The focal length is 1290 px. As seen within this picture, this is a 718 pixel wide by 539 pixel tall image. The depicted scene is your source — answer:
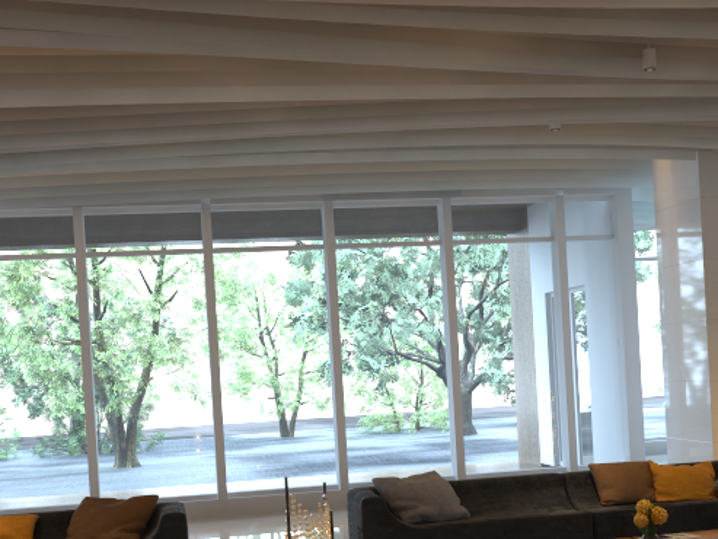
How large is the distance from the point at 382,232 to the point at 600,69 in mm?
6666

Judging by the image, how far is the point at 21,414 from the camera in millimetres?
14464

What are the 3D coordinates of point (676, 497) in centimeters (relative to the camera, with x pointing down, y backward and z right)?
(192, -1063, 268)

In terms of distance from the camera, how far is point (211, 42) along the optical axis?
760 centimetres

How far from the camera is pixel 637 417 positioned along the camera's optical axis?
15.3 metres

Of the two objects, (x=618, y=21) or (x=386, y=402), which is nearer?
(x=618, y=21)

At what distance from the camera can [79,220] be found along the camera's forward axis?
47.6 ft

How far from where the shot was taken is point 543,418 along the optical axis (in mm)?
15323

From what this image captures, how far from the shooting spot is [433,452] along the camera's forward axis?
15088 millimetres

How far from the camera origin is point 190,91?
30.3 feet

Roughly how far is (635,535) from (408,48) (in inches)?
178

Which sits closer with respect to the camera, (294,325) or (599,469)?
(599,469)

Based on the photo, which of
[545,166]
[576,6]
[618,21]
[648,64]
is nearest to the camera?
[576,6]

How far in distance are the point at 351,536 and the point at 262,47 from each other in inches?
171

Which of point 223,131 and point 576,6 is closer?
point 576,6

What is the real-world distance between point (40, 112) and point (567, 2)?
4.91m

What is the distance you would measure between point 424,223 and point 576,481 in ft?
16.7

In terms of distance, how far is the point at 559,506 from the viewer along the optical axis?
10685 millimetres

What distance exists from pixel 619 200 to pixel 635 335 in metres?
1.64

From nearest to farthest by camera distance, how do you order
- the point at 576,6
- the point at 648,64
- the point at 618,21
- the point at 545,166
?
1. the point at 576,6
2. the point at 618,21
3. the point at 648,64
4. the point at 545,166

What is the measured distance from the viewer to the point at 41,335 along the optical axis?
47.8ft

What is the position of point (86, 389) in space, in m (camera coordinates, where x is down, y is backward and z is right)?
(1.33, -14.36, -2.97)

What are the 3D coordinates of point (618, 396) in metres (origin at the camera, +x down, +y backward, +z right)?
(1.54, -15.48, 3.15)
